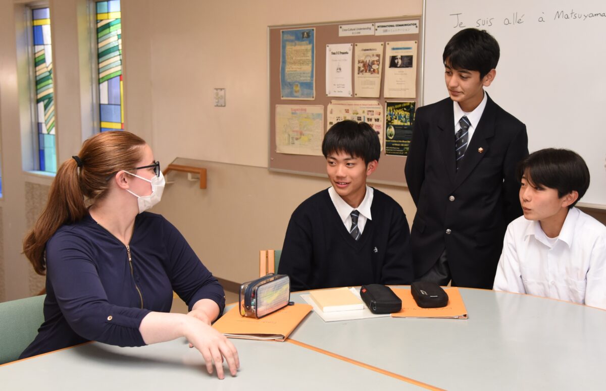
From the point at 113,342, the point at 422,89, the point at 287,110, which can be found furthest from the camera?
the point at 287,110

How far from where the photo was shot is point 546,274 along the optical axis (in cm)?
202

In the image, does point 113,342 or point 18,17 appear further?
point 18,17

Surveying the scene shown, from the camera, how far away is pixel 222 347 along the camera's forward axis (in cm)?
131

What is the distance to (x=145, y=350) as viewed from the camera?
4.64 ft

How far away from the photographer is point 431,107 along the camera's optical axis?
8.12 ft

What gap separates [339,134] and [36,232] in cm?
109

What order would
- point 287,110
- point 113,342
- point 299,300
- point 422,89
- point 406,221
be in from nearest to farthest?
point 113,342 < point 299,300 < point 406,221 < point 422,89 < point 287,110

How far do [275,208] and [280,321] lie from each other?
2687 millimetres

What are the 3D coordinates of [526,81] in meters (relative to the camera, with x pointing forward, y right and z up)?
(3.00, 1.12, 0.57)

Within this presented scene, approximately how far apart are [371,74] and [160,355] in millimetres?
2597

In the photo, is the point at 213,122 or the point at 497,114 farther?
the point at 213,122

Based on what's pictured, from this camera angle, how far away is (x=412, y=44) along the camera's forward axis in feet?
11.2

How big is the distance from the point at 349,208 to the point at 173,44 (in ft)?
10.3

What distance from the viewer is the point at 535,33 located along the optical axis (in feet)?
9.68

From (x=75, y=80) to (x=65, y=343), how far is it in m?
4.55

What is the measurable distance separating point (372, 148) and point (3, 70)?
5.39 metres

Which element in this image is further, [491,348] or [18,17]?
[18,17]

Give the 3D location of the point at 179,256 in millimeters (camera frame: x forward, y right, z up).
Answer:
(1854, -381, -187)

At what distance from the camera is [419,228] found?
8.23 feet

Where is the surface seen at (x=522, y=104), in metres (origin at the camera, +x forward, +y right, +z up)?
(3.02, 1.11, 0.46)

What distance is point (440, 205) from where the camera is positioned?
7.91 ft

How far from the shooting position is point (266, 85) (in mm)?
4188
